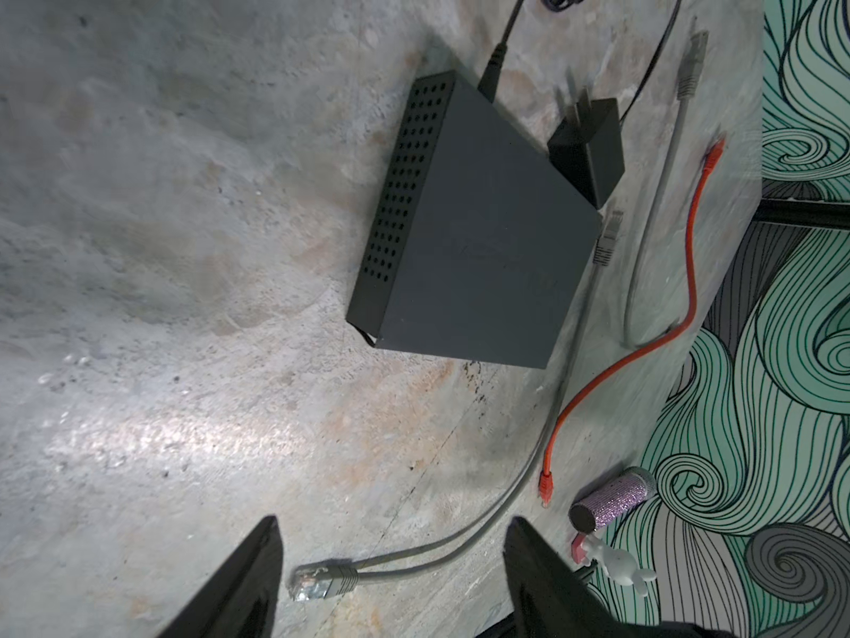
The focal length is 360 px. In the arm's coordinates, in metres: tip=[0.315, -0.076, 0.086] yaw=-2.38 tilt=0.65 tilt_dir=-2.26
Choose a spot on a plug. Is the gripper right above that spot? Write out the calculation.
Plug: at (321, 583)
Going straight down, the gripper lands at: (274, 393)
Error right in the picture ≈ 0.013 m
Error up in the picture ≈ -0.127 m
Picture right, in the arm's axes = (cos(yaw), sin(yaw)) = (cos(-2.38), sin(-2.38)) = (-0.724, -0.690)
Picture up, in the arm's axes = (-sin(yaw), cos(yaw)) = (0.690, -0.724)
Move = error right * picture right + error up * picture up = 0.013 * (-0.724, -0.690) + (-0.127) * (0.690, -0.724) = (-0.097, 0.083) m
Target = tip + move = (0.315, -0.076) + (-0.097, 0.083) = (0.218, 0.007) m
Length of the move = sqrt((-0.097)^2 + 0.083^2) = 0.128 m
Lined up (within 0.02 m)? 0.128 >= 0.02, so no
